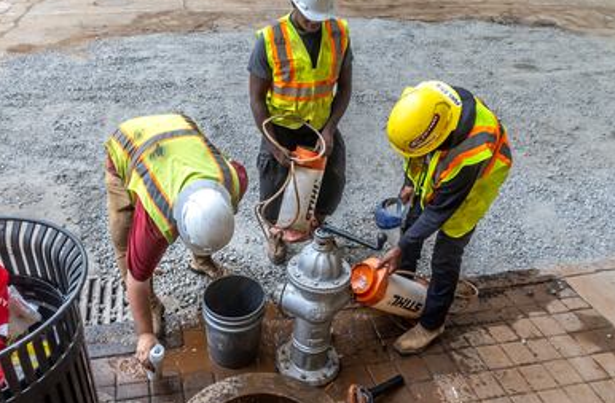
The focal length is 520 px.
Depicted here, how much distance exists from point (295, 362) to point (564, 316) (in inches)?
67.6

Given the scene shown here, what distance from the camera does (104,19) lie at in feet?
26.6

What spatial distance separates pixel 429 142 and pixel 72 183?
3.11 meters

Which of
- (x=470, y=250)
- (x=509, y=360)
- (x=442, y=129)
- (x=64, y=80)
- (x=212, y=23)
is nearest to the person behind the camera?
(x=442, y=129)

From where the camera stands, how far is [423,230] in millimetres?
2572

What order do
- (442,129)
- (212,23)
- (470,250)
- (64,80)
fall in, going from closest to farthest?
1. (442,129)
2. (470,250)
3. (64,80)
4. (212,23)

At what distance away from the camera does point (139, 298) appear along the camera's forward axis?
2.42 m

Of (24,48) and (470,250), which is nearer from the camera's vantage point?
(470,250)

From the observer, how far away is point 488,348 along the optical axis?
3024 mm

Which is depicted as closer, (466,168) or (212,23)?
(466,168)

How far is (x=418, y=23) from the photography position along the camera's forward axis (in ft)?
28.2

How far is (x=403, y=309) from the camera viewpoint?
2991mm

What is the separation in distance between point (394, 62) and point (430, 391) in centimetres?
507

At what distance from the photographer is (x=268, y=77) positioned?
3.09m

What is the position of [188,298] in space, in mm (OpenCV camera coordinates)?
(-743, 604, 3250)

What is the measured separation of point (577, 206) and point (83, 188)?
411 centimetres

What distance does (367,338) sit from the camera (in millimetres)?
3062

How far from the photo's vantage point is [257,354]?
9.45 ft

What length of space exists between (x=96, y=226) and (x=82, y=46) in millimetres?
4146

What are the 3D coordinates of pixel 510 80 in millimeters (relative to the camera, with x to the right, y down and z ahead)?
(2624, -1571, 6708)

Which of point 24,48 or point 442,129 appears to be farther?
point 24,48

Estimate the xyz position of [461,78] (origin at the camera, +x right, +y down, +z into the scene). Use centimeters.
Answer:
(198, -158, 666)

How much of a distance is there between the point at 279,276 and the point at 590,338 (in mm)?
1914
